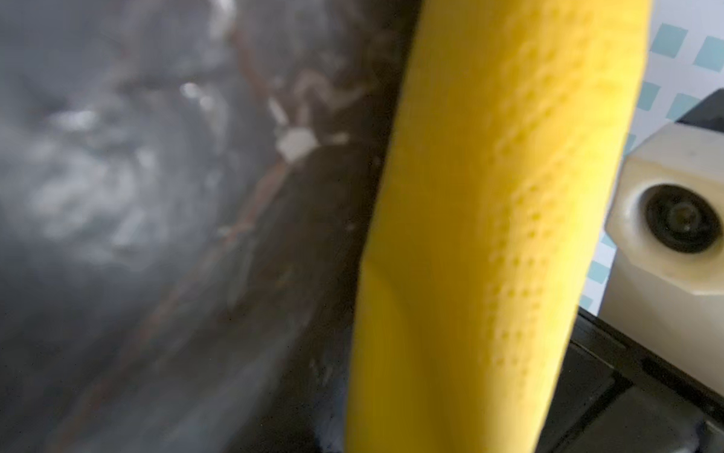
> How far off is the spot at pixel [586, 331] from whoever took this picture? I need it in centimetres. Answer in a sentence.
The camera is 13.8 cm from the spot at pixel [586, 331].
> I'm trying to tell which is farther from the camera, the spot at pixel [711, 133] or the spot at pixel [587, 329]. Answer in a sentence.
The spot at pixel [587, 329] is further.
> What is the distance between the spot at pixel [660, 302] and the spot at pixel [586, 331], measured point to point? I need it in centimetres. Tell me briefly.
~2.8 cm
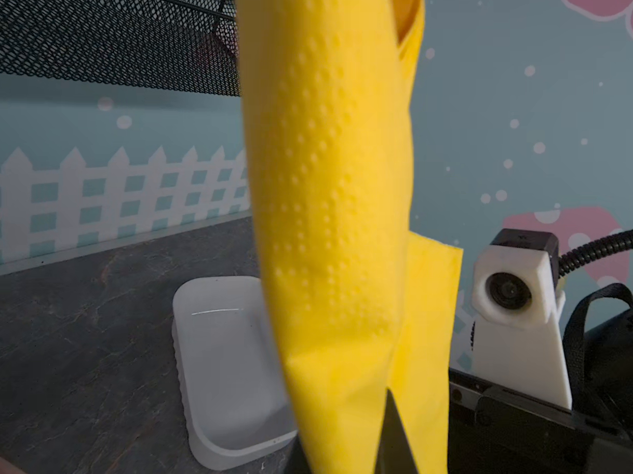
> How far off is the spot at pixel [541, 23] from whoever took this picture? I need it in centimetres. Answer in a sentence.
The camera is 50.9 cm from the spot at pixel [541, 23].
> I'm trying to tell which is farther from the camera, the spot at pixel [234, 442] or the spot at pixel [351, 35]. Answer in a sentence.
The spot at pixel [234, 442] is further.
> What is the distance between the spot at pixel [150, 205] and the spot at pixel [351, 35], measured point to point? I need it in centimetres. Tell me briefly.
~69.5 cm
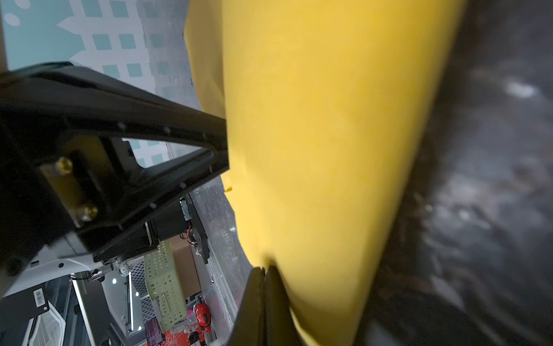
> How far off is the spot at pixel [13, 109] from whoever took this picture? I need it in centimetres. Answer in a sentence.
The camera is 6.3 cm from the spot at pixel [13, 109].
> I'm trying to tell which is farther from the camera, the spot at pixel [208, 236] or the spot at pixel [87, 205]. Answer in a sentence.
The spot at pixel [208, 236] is further.
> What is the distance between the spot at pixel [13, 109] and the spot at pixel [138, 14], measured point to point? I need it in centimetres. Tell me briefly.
~56.9 cm
